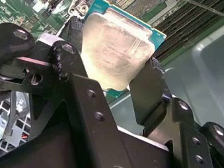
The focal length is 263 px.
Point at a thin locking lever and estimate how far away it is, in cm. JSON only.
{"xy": [207, 7], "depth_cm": 25.8}
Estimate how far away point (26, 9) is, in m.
0.266
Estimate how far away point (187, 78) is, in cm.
26.5
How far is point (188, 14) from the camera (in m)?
0.263
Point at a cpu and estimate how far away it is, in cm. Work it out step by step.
Location: (116, 49)
Edges: (82, 31), (142, 66)
Apparent size = √((142 − 82)² + (66 − 31)²) = 69 px
True size ≈ 4.0 cm
Depth = focal length × true size / apparent size = 263 × 4.0 / 69 = 15.2 cm
